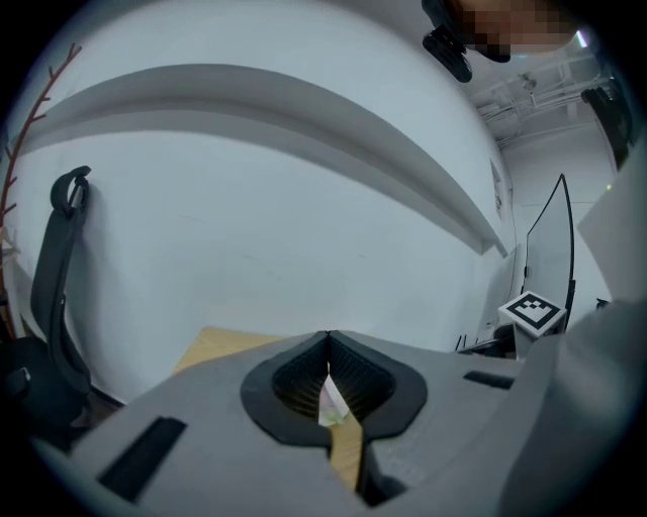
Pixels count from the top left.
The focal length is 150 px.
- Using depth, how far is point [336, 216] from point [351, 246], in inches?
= 4.7
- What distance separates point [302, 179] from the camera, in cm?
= 46.1
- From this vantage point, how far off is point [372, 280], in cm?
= 58.3
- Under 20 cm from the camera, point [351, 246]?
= no
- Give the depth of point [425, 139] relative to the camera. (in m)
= 0.434
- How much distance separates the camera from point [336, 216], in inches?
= 20.1
